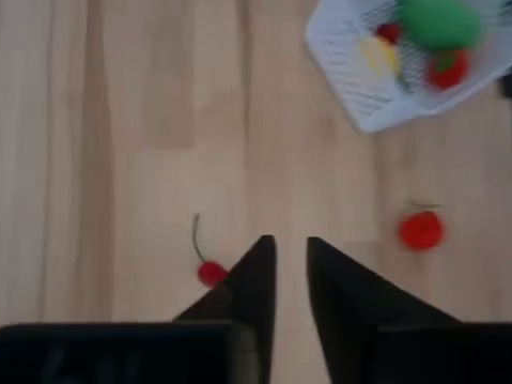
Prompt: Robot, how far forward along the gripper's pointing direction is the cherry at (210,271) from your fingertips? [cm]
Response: about 15.0 cm

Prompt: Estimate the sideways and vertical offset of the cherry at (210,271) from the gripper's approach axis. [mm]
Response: left by 52 mm / down by 101 mm

